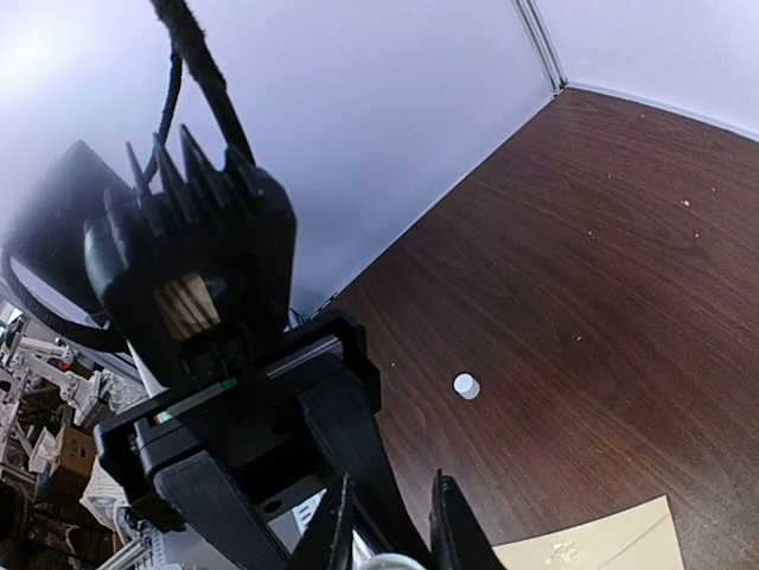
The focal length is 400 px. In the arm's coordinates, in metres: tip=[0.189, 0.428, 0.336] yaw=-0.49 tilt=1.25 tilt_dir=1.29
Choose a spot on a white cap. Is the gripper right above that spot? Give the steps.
White cap: pixel (465, 385)
Going straight down, the gripper lands at: (402, 501)
Error right in the picture ~ -0.083 m (measured parallel to the ground, though from here the point appears right of the landing spot)
Error up in the picture ~ 0.197 m
Picture right, in the arm's axes = (cos(yaw), sin(yaw)) = (cos(-0.49), sin(-0.49)) = (0.882, -0.471)
Picture up, in the arm's axes = (-sin(yaw), cos(yaw)) = (0.471, 0.882)
Move = error right * picture right + error up * picture up = -0.083 * (0.882, -0.471) + 0.197 * (0.471, 0.882) = (0.020, 0.213) m
New position = tip + move = (0.189, 0.428) + (0.020, 0.213) = (0.209, 0.641) m
Length of the move = sqrt(0.020**2 + 0.213**2) = 0.214 m
Lined up (within 0.02 m)? 0.214 >= 0.02, so no
